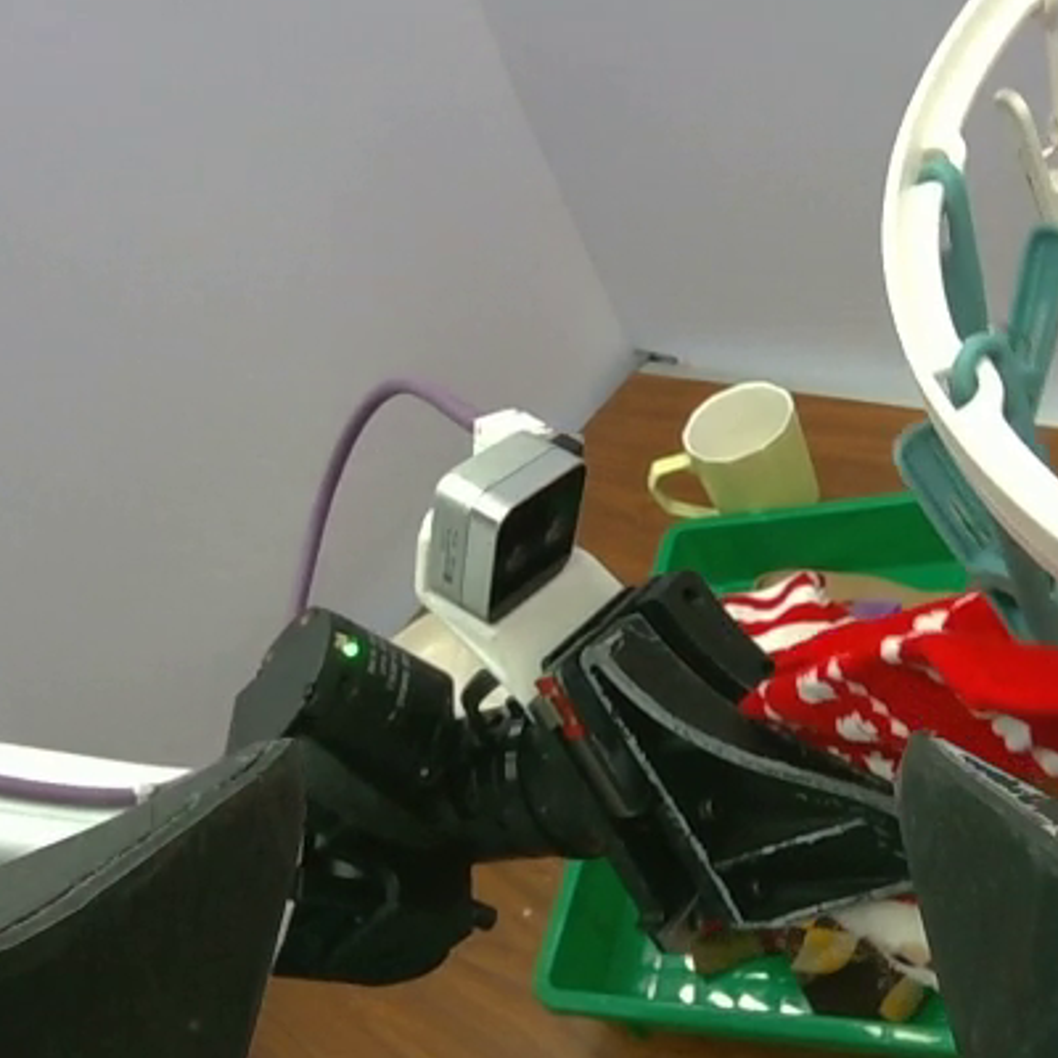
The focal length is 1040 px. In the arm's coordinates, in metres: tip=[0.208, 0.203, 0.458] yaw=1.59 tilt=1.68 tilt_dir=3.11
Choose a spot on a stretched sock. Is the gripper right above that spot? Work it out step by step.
Stretched sock: at (982, 681)
Going straight down, the gripper lands: below the image
Gap right in the image ≈ 0.056 m
Gap up in the image ≈ 0.039 m
Image right, in the arm's axes = (cos(yaw), sin(yaw)) = (cos(1.59), sin(1.59)) = (-0.019, 1.000)
Image up, in the arm's axes = (-sin(yaw), cos(yaw)) = (-1.000, -0.019)
Move = gap right * image right + gap up * image up = 0.056 * (-0.019, 1.000) + 0.039 * (-1.000, -0.019) = (-0.040, 0.055) m
New position = tip + move = (0.208, 0.203) + (-0.040, 0.055) = (0.168, 0.258) m
Length of the move = sqrt((-0.040)^2 + 0.055^2) = 0.068 m
Lined up (within 0.02 m)? 0.068 >= 0.02, so no
